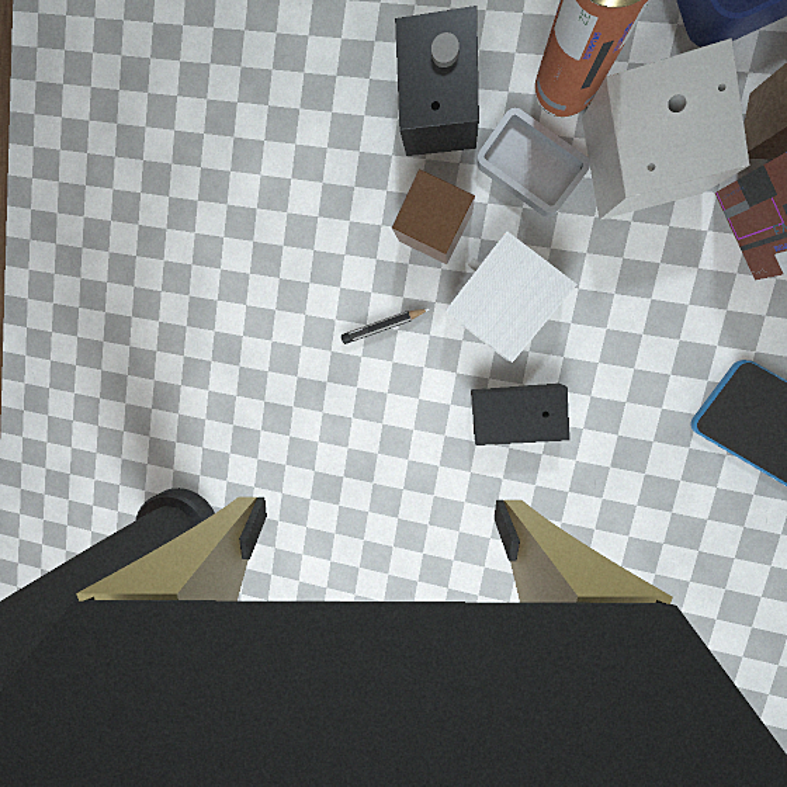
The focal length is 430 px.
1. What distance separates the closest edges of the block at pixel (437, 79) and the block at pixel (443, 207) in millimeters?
32
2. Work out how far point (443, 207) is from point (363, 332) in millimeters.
133
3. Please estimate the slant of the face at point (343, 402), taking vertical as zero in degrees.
90
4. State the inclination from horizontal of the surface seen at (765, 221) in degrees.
90
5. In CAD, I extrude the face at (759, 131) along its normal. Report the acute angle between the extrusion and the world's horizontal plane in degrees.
0
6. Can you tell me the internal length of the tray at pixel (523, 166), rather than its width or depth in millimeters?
76
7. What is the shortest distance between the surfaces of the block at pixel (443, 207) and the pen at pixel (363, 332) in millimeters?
43
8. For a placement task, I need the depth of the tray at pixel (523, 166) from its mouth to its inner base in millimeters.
8
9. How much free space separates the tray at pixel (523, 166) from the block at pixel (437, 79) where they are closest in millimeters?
7
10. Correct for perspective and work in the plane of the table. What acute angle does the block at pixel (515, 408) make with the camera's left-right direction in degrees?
5
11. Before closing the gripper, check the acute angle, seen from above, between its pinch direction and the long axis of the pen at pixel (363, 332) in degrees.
20
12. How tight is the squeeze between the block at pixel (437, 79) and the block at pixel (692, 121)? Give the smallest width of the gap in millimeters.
92
